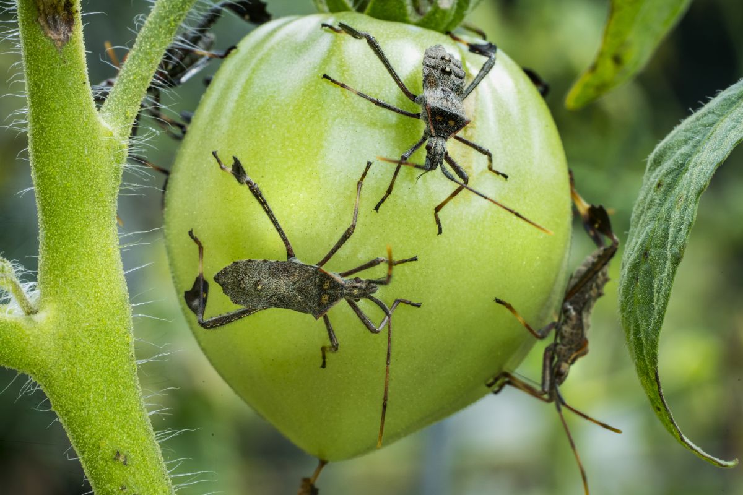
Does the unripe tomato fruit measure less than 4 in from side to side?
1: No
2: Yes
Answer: 2
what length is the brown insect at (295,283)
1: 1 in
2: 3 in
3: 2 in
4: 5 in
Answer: 1
